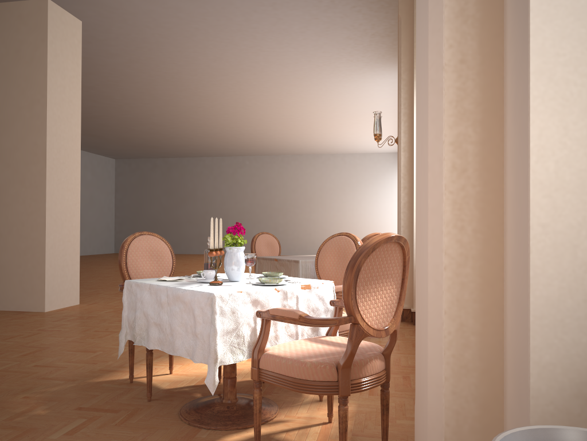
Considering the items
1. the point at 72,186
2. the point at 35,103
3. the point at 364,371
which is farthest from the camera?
the point at 72,186

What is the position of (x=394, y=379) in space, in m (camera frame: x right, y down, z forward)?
(0.64, 0.97, 3.23)

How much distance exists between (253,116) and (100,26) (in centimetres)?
616

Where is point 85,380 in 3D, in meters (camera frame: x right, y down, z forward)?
(-1.30, 0.96, 3.16)

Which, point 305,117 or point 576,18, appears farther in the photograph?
point 305,117

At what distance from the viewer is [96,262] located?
50.3 ft

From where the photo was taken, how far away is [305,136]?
16319 millimetres

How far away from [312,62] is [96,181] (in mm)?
13894

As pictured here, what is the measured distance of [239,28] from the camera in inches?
303

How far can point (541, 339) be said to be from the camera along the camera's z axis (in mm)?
849

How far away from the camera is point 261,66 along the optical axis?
947 cm

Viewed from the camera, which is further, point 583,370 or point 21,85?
point 21,85

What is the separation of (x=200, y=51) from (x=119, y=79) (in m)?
2.53

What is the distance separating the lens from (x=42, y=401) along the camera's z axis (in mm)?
2777

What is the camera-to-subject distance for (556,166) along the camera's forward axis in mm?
848

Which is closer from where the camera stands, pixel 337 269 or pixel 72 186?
pixel 337 269

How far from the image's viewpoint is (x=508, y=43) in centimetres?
100

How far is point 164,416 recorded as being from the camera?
8.43 feet

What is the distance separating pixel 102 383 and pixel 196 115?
11107 mm

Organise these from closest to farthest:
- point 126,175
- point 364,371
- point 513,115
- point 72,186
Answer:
point 513,115 < point 364,371 < point 72,186 < point 126,175

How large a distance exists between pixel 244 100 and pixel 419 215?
10956 millimetres

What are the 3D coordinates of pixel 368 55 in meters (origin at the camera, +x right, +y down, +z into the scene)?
(1.31, -2.97, 8.85)

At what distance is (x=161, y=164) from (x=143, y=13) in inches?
572
